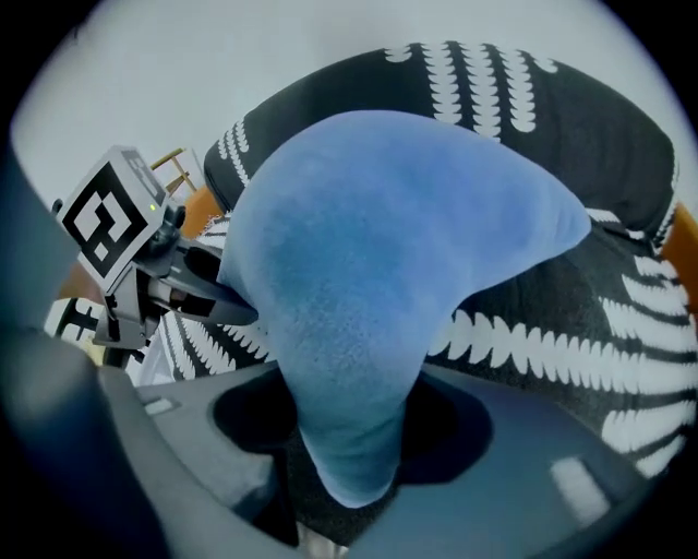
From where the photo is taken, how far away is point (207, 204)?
1.568 feet

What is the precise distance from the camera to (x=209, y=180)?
458 mm

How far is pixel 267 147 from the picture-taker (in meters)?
0.301

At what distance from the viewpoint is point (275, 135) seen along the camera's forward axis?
0.276m

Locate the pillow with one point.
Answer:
[382, 274]

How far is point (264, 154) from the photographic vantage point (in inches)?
12.44

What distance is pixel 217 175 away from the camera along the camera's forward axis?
1.419ft

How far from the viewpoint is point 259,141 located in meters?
0.298

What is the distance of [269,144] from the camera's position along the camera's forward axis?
0.964 feet
